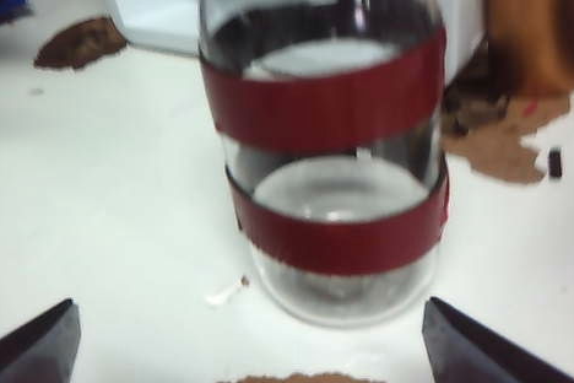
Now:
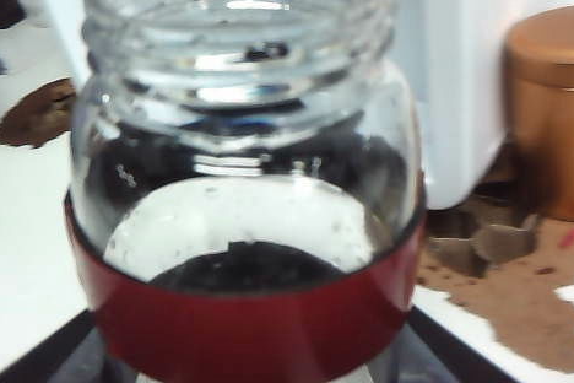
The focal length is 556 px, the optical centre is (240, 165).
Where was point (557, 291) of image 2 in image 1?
[520, 141]
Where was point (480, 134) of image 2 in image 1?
[464, 27]
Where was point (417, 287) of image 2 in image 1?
hidden
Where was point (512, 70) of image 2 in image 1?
out of view
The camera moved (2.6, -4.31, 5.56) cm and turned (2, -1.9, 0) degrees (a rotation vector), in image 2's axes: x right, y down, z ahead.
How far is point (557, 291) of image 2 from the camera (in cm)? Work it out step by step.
Match in image 1: (520, 141)
Lens distortion: small
With the camera's turn undone = (520, 141) rotated by (-2, 1.9, 0) degrees = (543, 160)
Parallax in y = 160 − 291 = -131 px
Pixels from centre = 160 − 165 = -5 px
Depth = (focal length × move down − pixels from centre × move ahead) ÷ parallax = (556 × (-4.31) − (-5) × 5.56) ÷ (-131) = (-2396.36 − (-27.8)) ÷ (-131) = -2368.56 ÷ (-131) = 18.1 cm
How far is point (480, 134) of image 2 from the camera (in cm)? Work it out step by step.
Match in image 1: (464, 27)
Lens distortion: small
With the camera's turn undone = (464, 27) rotated by (-2, 1.9, 0) degrees = (484, 46)
Parallax in y = 46 − 134 = -88 px
Pixels from centre = 46 − 165 = -119 px
Depth = (focal length × move down − pixels from centre × move ahead) ÷ parallax = (556 × (-4.31) − (-119) × 5.56) ÷ (-88) = (-2396.36 − (-661.64)) ÷ (-88) = -1734.72 ÷ (-88) = 19.7 cm
